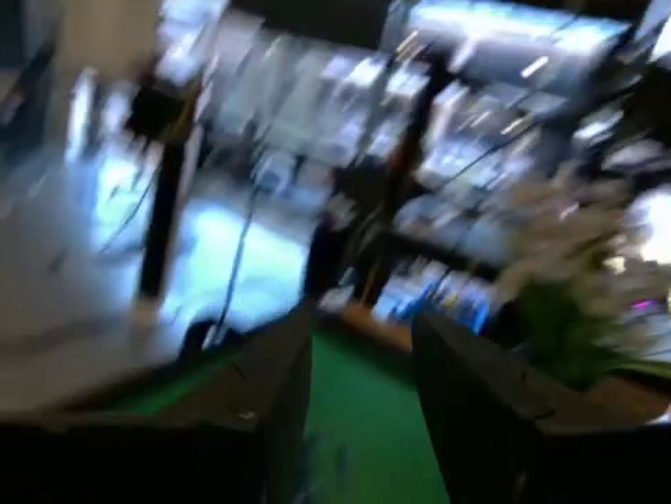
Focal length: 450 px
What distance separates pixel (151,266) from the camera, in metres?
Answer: 2.278 metres.
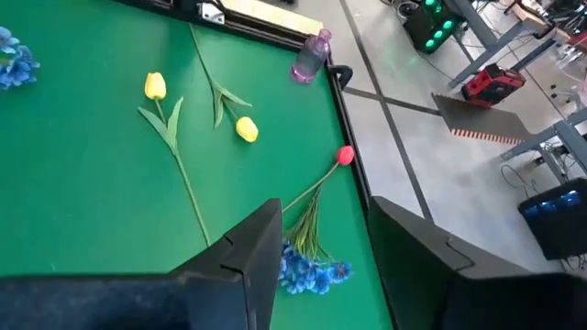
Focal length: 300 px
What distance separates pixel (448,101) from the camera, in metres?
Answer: 2.918 metres.
